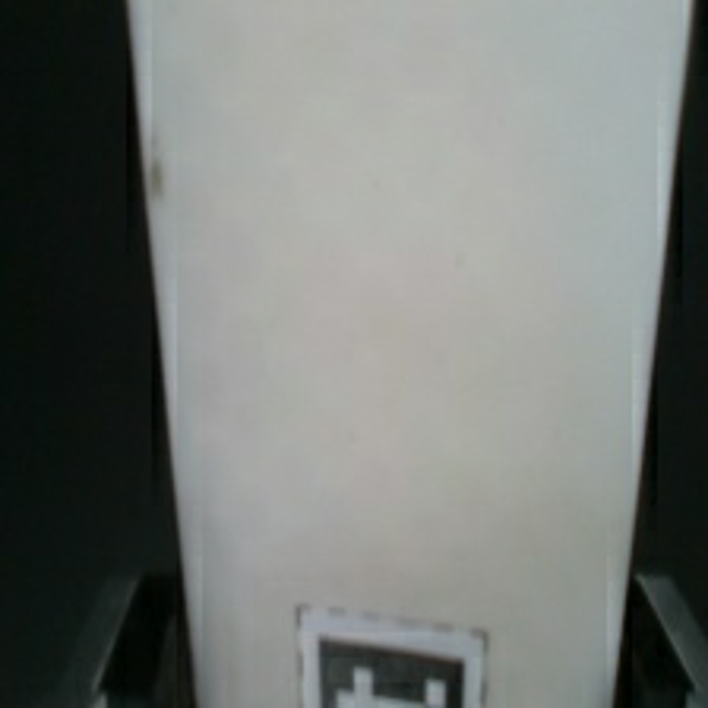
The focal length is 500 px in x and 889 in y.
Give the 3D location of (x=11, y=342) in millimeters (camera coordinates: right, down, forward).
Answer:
(-167, -2, 240)

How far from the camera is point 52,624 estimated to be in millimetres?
263

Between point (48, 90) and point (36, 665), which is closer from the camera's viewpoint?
point (48, 90)

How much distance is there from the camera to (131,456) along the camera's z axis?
25.0cm

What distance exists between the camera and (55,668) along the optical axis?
26.7 cm

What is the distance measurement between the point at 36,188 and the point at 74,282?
28mm

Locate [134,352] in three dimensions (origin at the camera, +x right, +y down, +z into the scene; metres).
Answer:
(-0.109, 0.001, 0.242)

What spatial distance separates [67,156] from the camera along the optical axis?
0.227 m

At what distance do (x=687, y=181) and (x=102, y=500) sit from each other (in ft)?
0.970

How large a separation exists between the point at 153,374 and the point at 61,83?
0.083 metres

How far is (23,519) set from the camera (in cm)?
25.4

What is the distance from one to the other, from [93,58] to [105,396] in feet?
0.291

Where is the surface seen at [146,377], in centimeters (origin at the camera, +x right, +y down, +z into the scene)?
(-10.3, 0.8, 24.4)

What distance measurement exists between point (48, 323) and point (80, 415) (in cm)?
2.8

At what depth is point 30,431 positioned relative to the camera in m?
0.247

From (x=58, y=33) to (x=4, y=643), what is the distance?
18.1cm

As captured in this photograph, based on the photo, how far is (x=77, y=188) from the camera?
0.754 feet

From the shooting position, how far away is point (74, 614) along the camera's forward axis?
0.862 ft

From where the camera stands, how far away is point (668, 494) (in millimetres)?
257
